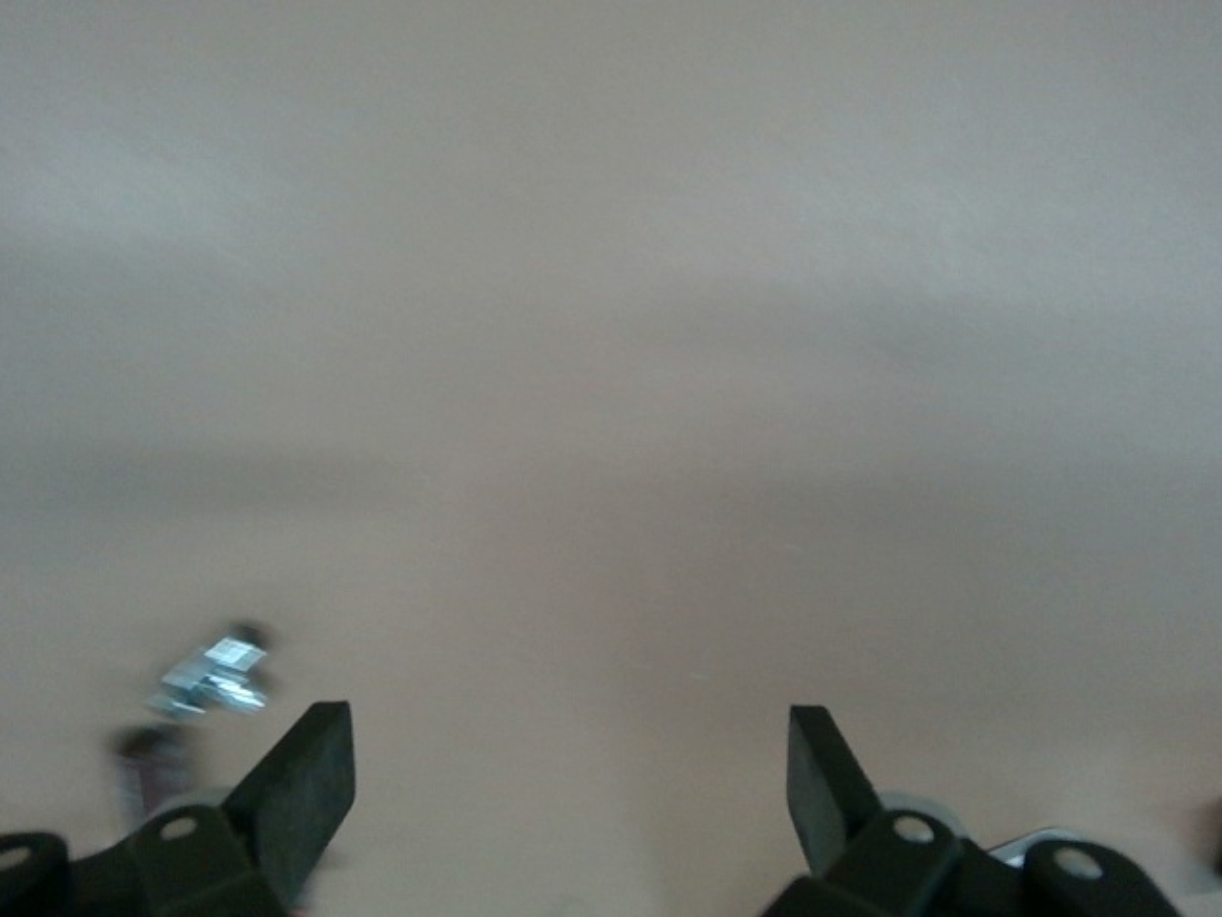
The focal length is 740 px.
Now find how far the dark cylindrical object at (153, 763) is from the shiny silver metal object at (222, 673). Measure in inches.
2.5 in
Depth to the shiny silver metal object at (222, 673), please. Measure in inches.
15.3 in
